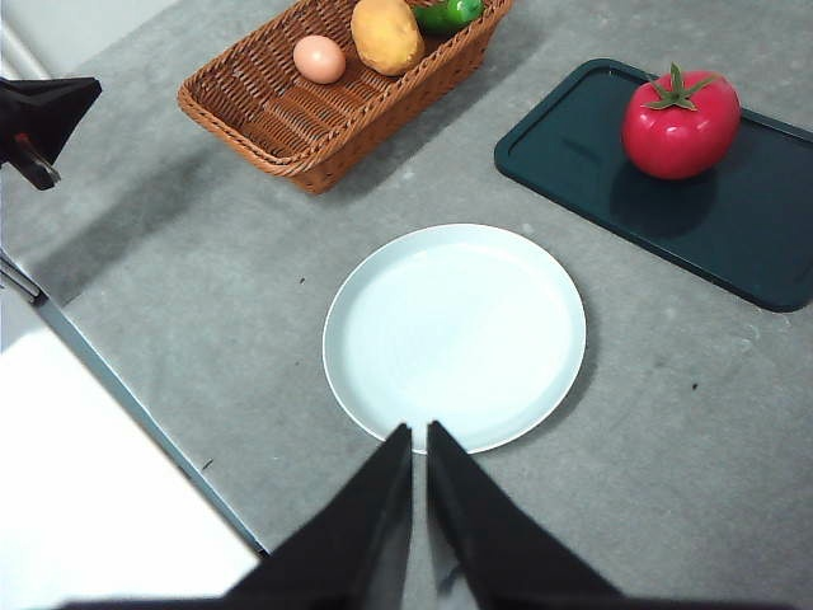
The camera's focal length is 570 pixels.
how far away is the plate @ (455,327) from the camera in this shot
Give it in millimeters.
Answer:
approx. 419 millimeters
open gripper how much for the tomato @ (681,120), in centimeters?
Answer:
approx. 7.7 centimeters
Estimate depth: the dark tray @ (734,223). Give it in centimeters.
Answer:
approx. 42.1 centimeters
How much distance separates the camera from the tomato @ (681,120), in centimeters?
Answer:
approx. 40.2 centimeters
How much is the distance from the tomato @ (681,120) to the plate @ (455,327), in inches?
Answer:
approx. 8.4 inches
